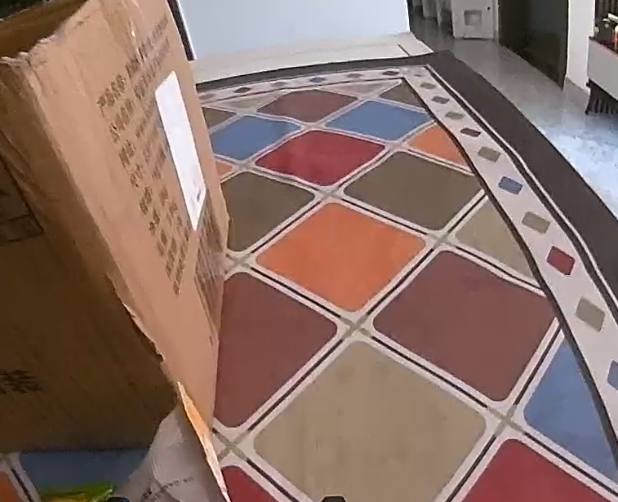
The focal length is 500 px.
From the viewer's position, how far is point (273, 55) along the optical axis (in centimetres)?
57.9

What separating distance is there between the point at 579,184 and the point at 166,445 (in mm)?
291

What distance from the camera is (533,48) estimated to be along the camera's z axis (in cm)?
279.3

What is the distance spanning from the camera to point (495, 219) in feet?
0.895

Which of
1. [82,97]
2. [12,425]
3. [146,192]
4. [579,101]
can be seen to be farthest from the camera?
[579,101]

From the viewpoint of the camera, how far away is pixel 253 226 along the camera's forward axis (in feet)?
0.943

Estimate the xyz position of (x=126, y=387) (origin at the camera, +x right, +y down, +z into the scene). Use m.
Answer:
(-0.057, 0.042, 0.147)

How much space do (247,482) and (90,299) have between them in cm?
8.9

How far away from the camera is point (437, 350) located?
203 millimetres

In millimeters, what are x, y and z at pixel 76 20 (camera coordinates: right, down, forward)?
(-51, -58, 103)

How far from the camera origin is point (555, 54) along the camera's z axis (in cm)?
249.3

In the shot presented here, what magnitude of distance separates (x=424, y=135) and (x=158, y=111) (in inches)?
9.52

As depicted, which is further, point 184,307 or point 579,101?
point 579,101

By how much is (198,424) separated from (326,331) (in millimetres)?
91

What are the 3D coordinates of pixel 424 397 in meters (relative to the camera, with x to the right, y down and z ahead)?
(0.045, 0.054, 0.185)

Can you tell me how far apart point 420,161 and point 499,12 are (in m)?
3.313

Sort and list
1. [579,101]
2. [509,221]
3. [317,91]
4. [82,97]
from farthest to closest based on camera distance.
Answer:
1. [579,101]
2. [317,91]
3. [509,221]
4. [82,97]

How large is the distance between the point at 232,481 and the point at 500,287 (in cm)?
15.1

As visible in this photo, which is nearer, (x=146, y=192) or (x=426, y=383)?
(x=146, y=192)

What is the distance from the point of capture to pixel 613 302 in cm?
21.6

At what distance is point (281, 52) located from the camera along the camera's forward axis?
58.8 cm

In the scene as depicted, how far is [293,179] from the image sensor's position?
32.5 cm

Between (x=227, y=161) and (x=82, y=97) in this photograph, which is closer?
(x=82, y=97)
